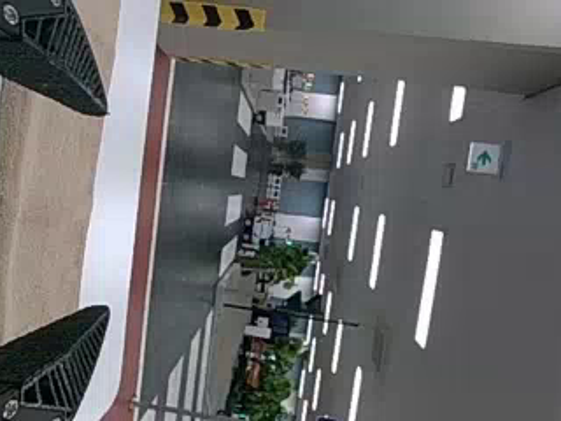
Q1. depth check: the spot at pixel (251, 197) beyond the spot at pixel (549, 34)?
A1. Yes.

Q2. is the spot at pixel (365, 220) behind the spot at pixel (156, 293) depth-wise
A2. Yes.

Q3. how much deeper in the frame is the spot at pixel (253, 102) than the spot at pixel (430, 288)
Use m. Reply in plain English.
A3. Along the viewing axis, the spot at pixel (253, 102) lies beyond the spot at pixel (430, 288) by 4.15 m.

